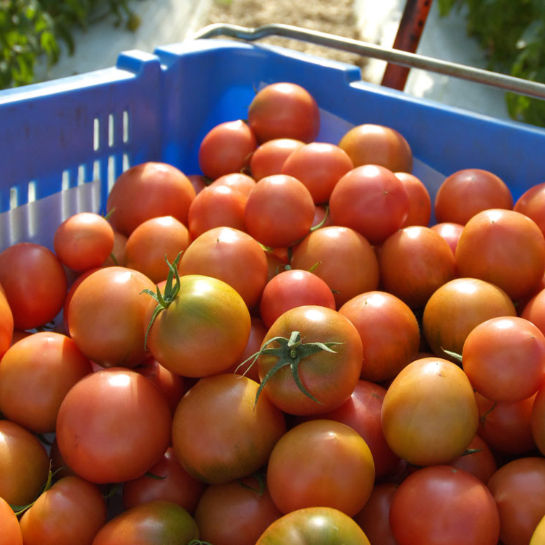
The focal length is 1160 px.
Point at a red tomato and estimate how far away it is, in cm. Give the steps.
Pixel: (224, 429)
Opposite edges: (182, 465), (262, 396)
Span in the image = √((262 - 182)² + (465 - 396)²) = 106 px
Physical span ≈ 6.8 cm
Depth = focal length · physical span / span in the image = 1160 · 6.8 / 106 = 74.4 cm
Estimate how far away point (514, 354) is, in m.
0.738
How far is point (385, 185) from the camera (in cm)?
90.5
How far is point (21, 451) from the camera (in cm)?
76.7
